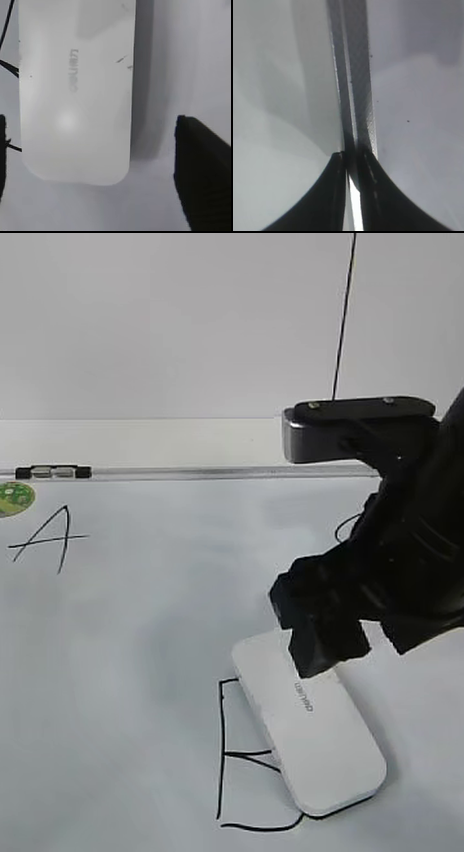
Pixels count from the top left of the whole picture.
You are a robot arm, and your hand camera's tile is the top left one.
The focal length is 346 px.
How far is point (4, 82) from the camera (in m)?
0.22
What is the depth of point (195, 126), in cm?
10.8
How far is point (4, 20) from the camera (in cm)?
21.4
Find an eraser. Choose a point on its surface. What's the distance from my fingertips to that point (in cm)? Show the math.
Where the fingertips would meet: pixel (87, 140), depth ≈ 12.1 cm
Eraser: pixel (77, 61), depth ≈ 17.6 cm
Ahead = object depth − fingertip depth = 17.6 − 12.1 = 5.5 cm
Right of the fingertips ≈ -0.6 cm
Down from the fingertips ≈ -2.9 cm
Distance = √(ahead² + right² + down²) = √(5.5² + (-0.6)² + (-2.9)²) = 6.2 cm
